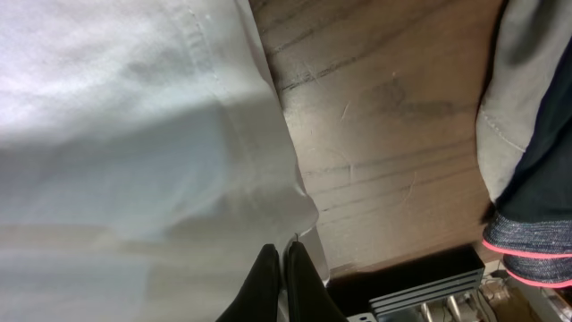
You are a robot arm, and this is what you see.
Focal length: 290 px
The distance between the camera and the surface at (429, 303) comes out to 0.28 m.
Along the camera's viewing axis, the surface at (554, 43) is 0.10 m out.
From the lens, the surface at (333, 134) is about 0.14 m away.
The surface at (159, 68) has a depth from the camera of 0.10 m.
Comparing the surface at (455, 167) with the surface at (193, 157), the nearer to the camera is the surface at (193, 157).
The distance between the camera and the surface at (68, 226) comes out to 0.16 m.
